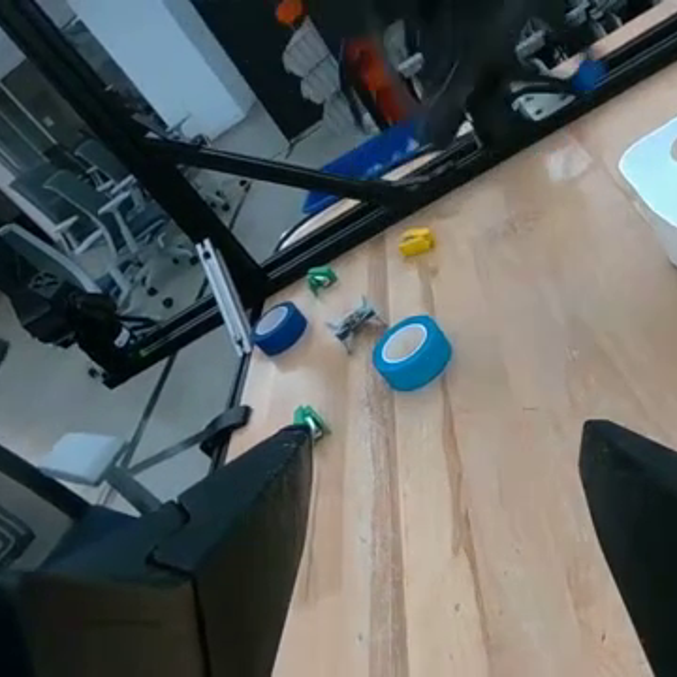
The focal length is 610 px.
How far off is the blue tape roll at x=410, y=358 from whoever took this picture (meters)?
Roughly 0.474m.
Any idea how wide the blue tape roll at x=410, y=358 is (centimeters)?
5.8cm, roughly.
